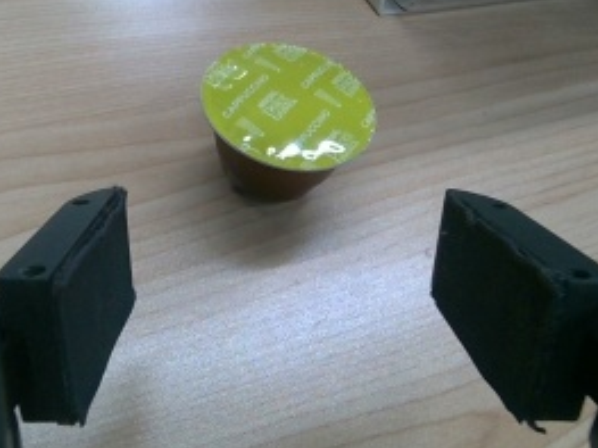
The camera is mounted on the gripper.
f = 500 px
Judging by eye, the green-lidded coffee capsule at (287, 119) is 14.4 cm from the camera.
In the real scene, the point at (239, 394) and the green-lidded coffee capsule at (287, 119) are separated by 7.9 cm, point to point.
The camera sees the point at (360, 328) at a depth of 15.3 cm.
Between the point at (342, 233) and the point at (121, 214), the one that lies farther from the camera is the point at (342, 233).
A string stretched from the point at (30, 128) to the point at (342, 233) would measure 11.5 cm.
The distance from the camera to the point at (239, 394) is 13.4 cm.
The camera depth at the point at (410, 219) is 18.2 cm.
